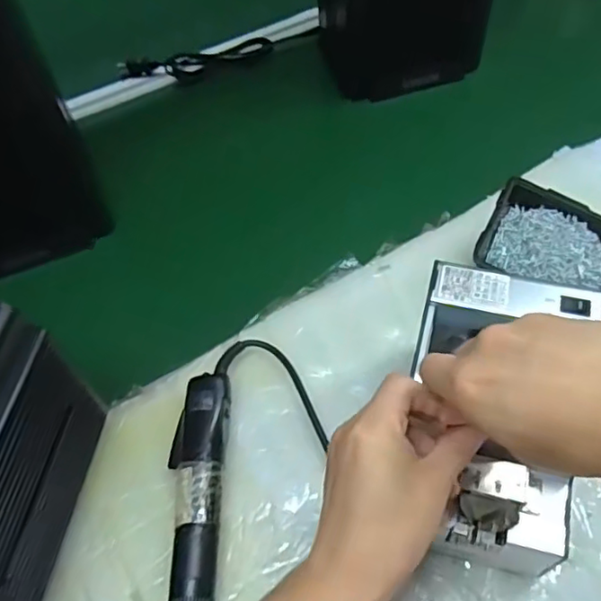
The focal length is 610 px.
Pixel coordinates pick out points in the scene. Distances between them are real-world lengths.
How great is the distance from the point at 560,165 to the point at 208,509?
530 millimetres

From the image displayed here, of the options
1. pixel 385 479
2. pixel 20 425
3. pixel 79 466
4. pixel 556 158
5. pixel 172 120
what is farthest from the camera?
pixel 172 120

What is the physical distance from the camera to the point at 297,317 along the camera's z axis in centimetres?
58.9

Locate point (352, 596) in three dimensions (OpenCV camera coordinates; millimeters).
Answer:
(26, 149, 299)

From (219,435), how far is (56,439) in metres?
0.131

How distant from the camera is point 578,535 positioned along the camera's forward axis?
17.97 inches

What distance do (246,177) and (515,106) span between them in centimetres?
39.7

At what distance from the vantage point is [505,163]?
82.6 cm

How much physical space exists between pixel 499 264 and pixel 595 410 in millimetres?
346

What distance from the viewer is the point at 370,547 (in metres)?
0.306

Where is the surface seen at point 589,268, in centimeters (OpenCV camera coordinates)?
(27.2, -3.0, 55.5)

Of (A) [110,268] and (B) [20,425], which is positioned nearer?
(B) [20,425]

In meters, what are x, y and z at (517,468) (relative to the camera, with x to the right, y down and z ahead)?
(0.147, 0.114, 0.400)

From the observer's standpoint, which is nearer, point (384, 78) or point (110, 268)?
point (110, 268)

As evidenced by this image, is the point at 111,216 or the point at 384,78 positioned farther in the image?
the point at 384,78

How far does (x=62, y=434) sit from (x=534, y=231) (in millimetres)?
445

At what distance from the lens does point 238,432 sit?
531 millimetres

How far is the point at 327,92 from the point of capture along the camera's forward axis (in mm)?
838

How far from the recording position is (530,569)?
17.74 inches

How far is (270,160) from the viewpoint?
78.9 centimetres

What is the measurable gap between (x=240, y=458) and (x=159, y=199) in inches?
13.73

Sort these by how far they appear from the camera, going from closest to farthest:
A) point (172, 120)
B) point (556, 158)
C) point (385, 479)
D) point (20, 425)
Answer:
point (385, 479), point (20, 425), point (556, 158), point (172, 120)

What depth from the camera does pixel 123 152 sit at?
0.730m
